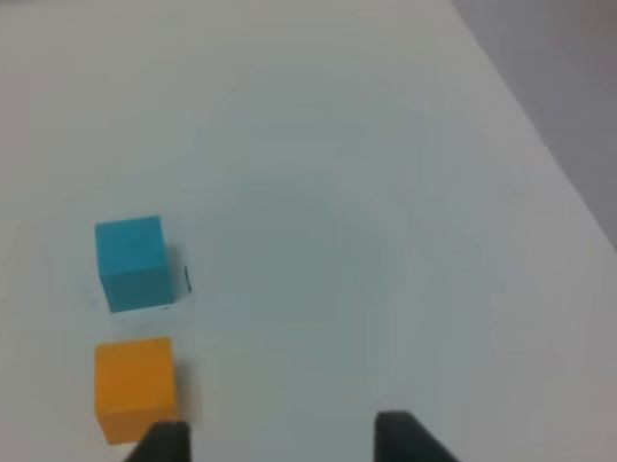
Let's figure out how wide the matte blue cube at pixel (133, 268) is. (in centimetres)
3.9cm
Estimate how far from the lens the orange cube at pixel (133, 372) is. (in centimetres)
36.5cm
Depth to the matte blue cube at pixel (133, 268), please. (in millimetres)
404mm
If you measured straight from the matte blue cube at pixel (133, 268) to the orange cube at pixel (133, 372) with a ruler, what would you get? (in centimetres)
6.7cm
